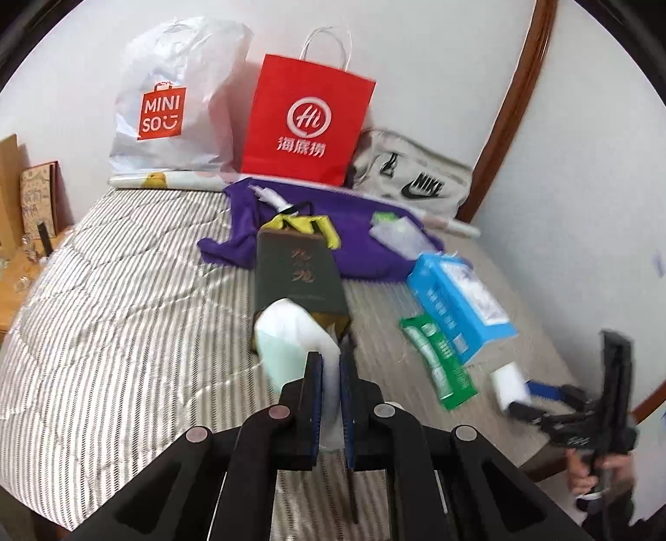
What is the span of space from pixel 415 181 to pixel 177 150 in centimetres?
50.3

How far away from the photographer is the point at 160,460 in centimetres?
4.6

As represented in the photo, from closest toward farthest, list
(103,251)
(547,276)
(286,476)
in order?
(286,476) < (103,251) < (547,276)

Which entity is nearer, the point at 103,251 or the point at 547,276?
the point at 103,251

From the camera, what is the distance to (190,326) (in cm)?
22.0

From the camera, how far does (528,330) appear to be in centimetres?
41.5

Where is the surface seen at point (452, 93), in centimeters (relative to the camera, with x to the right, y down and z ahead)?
(33.8, -51.2, 57.7)

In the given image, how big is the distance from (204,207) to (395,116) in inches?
20.85

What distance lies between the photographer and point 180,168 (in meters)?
0.395

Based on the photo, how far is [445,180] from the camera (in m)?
0.602

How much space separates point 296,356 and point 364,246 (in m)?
0.310

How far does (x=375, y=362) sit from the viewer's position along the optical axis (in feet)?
0.835

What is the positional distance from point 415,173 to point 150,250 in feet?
1.802

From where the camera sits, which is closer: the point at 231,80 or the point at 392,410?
the point at 392,410

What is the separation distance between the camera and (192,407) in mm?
163

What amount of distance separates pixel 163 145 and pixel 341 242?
0.354m

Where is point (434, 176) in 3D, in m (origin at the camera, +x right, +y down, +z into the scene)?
(0.247, -0.232, 0.588)

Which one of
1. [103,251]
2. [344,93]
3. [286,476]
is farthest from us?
[344,93]

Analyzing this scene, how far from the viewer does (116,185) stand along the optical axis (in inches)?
13.68

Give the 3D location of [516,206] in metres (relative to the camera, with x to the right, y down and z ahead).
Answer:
(0.563, -0.209, 0.658)

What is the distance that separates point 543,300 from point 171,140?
93.1 cm

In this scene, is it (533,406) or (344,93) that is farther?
(344,93)

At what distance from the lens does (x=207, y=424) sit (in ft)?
0.518
